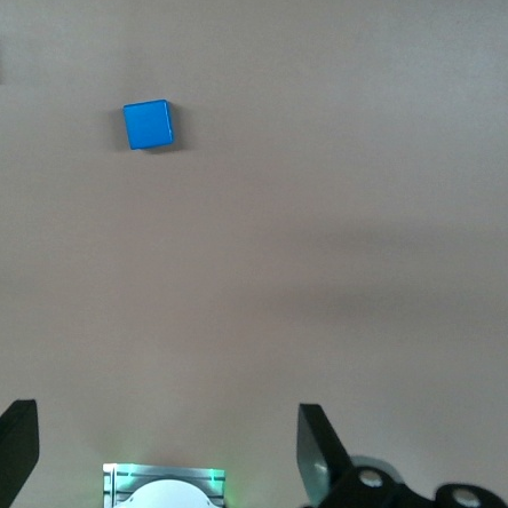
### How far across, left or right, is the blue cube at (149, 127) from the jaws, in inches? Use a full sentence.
Measured left/right from the fingertips, the blue cube at (149, 127) sits 2 inches to the left.

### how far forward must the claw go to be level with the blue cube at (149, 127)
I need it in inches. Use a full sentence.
Only counting the approach direction, the blue cube at (149, 127) is forward of the fingertip plane by 14 inches.

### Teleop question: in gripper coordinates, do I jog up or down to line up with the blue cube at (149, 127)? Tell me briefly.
It's up.

